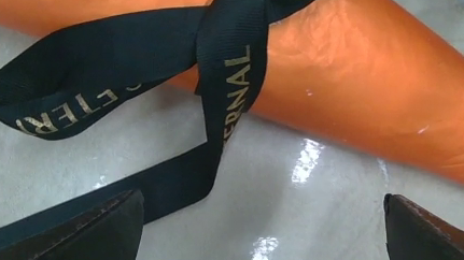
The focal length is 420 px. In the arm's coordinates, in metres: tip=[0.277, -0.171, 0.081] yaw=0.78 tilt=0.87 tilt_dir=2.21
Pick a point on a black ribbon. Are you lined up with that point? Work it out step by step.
Black ribbon: at (90, 66)
Where the gripper would land if it went straight down: (245, 183)
Offset right in the picture ≈ -0.060 m
Offset up in the picture ≈ 0.048 m
Picture right, in the arm's axes = (cos(yaw), sin(yaw)) = (cos(0.78), sin(0.78)) = (0.711, 0.703)
Picture up, in the arm's axes = (-sin(yaw), cos(yaw)) = (-0.703, 0.711)
Move = offset right · picture right + offset up · picture up = -0.060 · (0.711, 0.703) + 0.048 · (-0.703, 0.711) = (-0.076, -0.008) m
Goal = tip + move = (0.277, -0.171) + (-0.076, -0.008) = (0.201, -0.179) m
Distance to move = √((-0.076)² + (-0.008)²) = 0.076 m
Lined up (within 0.02 m)? 0.076 ≥ 0.02, so no
